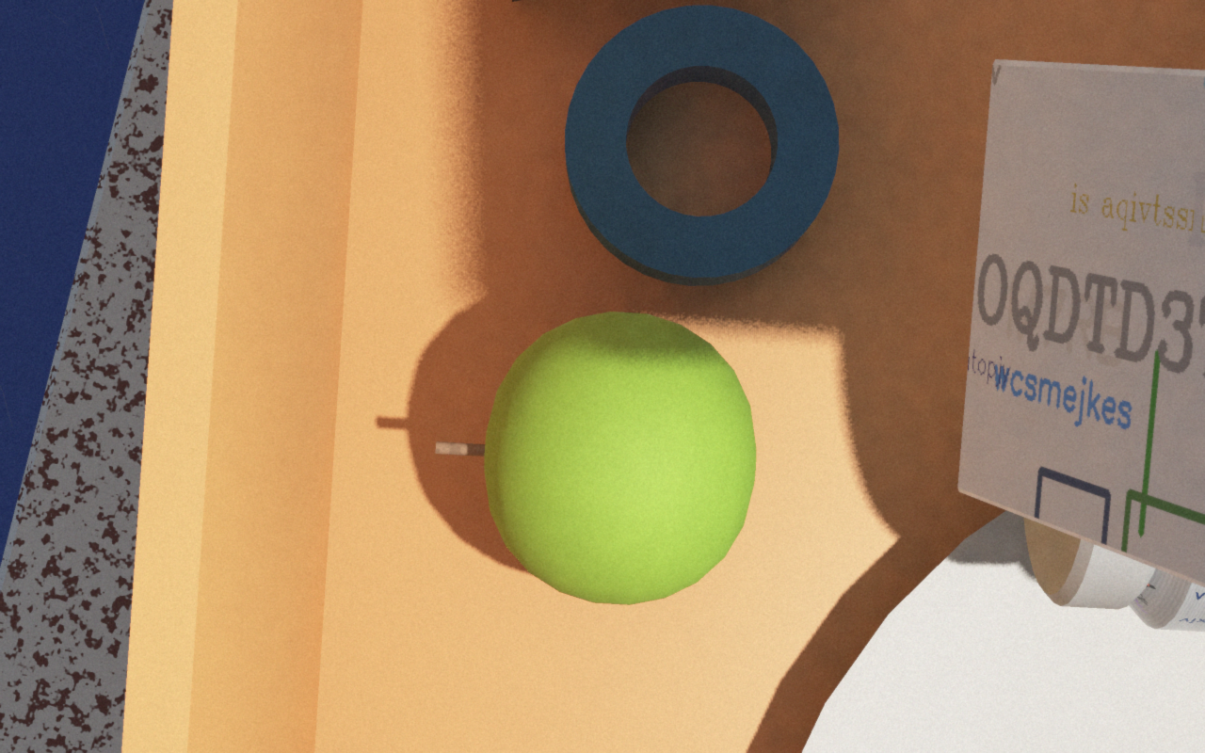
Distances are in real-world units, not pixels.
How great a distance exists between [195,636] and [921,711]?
198 mm

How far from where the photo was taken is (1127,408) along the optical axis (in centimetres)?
31.2

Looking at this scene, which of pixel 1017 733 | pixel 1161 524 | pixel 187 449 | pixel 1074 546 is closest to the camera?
pixel 1161 524

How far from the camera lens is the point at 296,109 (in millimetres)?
426

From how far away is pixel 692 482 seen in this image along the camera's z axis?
0.463 metres

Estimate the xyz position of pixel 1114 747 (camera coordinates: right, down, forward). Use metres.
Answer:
(0.109, 0.079, 0.511)

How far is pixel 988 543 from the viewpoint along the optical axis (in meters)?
0.496

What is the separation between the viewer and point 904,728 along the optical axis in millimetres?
499

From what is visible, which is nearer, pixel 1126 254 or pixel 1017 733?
pixel 1126 254

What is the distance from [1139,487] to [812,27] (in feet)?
0.769

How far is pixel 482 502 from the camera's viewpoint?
0.518 meters

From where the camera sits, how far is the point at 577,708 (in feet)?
1.690

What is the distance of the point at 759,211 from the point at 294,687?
13.8cm

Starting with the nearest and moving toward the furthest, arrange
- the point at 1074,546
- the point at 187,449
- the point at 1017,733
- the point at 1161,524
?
the point at 1161,524 < the point at 187,449 < the point at 1074,546 < the point at 1017,733

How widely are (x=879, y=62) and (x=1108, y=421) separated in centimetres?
22.1

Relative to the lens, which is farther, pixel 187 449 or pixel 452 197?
pixel 452 197

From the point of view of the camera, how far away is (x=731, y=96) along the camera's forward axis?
1.715 ft

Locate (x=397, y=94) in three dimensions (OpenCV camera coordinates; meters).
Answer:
(-0.045, -0.062, 0.523)

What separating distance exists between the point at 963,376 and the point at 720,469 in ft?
0.258

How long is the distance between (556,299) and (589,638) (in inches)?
2.90

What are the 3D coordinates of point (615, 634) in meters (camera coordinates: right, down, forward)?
(0.003, 0.056, 0.516)

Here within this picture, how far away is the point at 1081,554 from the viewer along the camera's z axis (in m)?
0.430
